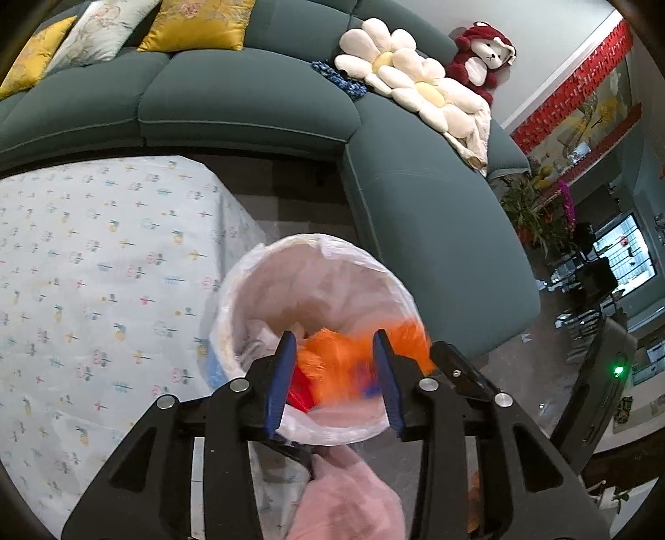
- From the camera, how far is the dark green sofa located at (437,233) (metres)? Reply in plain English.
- The z-distance from the camera to the dark green sofa located at (437,233) is 0.60 metres.
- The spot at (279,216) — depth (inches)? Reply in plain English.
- The distance from the camera to the spot at (279,216) is 36 inches.
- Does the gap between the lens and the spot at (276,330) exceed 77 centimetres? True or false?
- false
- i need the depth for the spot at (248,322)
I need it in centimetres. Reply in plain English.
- The spot at (248,322) is at a depth of 41 centimetres.
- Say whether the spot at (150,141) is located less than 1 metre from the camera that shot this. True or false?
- true
